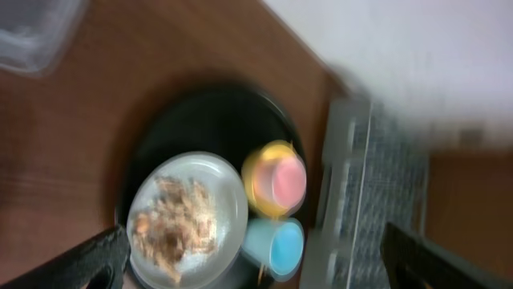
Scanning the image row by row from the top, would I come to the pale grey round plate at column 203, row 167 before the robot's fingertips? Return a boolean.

true

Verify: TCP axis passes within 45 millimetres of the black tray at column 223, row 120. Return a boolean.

false

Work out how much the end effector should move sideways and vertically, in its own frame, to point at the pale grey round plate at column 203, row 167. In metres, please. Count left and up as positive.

+0.078, -0.126

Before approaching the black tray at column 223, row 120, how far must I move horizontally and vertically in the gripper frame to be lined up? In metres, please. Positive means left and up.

+0.055, -0.076

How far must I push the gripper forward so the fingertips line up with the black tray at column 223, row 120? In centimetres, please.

32.3

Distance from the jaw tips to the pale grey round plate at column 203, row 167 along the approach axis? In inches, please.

10.2

